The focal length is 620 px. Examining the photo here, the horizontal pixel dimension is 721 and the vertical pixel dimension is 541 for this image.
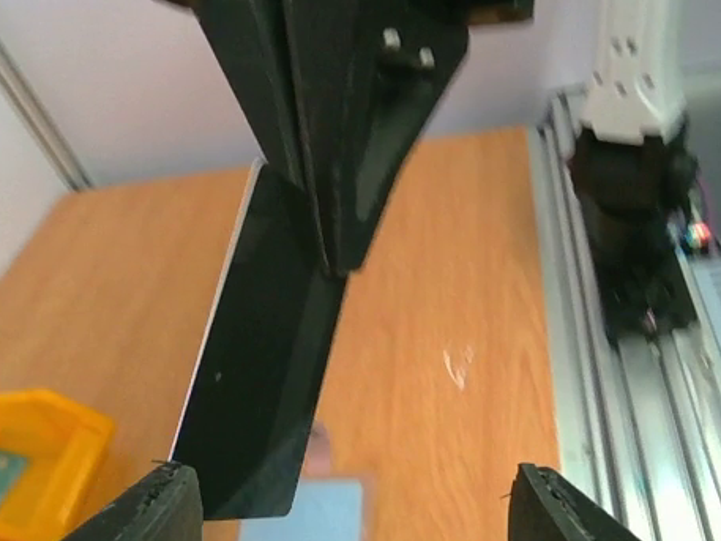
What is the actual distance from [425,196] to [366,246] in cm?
54.8

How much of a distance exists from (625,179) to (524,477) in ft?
1.411

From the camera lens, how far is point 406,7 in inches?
5.85

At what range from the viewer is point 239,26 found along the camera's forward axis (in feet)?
0.489

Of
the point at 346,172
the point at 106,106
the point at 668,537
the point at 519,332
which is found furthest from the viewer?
the point at 106,106

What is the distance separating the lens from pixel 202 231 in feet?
2.519

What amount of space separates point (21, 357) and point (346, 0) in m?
0.679

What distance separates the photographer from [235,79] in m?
0.156

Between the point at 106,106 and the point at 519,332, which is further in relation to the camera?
the point at 106,106

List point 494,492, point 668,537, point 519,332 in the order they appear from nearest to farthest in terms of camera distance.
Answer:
point 668,537, point 494,492, point 519,332

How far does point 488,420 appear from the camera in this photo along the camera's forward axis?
0.483 m

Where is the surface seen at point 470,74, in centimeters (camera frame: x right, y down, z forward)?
(14.1, -25.1, 79.8)

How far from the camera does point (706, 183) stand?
0.611m

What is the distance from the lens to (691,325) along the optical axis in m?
0.496

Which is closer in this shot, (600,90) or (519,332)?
(600,90)

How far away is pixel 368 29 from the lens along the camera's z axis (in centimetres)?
13.8

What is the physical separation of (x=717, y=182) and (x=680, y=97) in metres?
0.216

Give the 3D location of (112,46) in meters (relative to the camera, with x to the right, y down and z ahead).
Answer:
(-0.329, -0.298, 0.816)

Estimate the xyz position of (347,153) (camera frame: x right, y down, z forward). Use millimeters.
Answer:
(-3, -28, 151)

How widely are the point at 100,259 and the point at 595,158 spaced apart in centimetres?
59.7

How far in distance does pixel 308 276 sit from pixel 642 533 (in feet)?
1.137

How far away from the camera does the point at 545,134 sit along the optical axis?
0.757 meters

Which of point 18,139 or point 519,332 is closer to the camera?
point 519,332
